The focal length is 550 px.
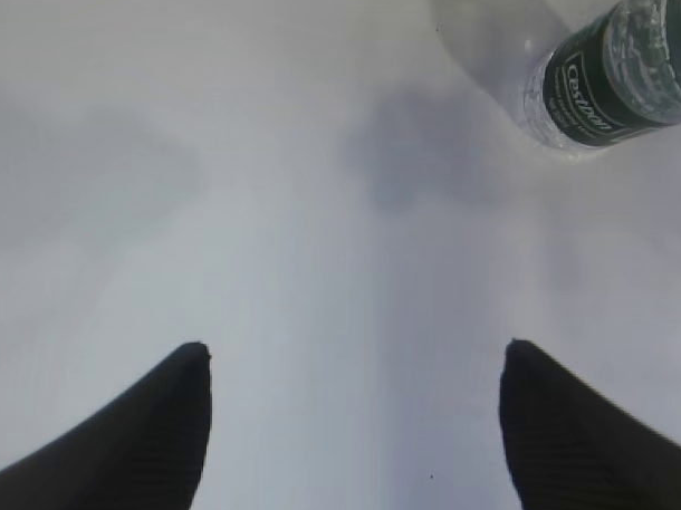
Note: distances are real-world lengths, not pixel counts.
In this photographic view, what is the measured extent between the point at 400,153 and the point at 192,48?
0.118 metres

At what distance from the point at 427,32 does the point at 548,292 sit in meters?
0.154

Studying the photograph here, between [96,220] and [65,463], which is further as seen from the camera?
[96,220]

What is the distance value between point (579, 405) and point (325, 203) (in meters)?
0.205

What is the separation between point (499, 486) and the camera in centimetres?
29.6

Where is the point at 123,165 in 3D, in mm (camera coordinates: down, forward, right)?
(-44, 273, -107)

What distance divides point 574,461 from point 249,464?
223mm

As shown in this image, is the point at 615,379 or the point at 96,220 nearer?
the point at 96,220

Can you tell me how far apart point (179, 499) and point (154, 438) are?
0.063 ft

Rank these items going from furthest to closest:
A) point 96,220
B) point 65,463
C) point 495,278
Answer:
point 495,278 > point 96,220 > point 65,463

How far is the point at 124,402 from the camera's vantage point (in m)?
0.093

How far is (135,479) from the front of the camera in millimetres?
84

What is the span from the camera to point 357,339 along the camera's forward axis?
287 millimetres

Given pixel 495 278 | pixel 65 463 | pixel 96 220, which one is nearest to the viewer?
pixel 65 463

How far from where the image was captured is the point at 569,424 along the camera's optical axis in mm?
89

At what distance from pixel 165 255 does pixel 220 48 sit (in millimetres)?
108

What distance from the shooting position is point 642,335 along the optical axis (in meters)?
0.304

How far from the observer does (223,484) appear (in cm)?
28.0

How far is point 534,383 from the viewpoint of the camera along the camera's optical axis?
10.2 cm

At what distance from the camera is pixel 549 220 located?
11.70 inches

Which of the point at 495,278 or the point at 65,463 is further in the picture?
the point at 495,278

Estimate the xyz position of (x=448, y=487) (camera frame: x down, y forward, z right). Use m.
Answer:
(0.121, 0.293, 0.056)

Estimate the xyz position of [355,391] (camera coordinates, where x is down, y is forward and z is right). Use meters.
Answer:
(0.070, 0.287, 0.008)
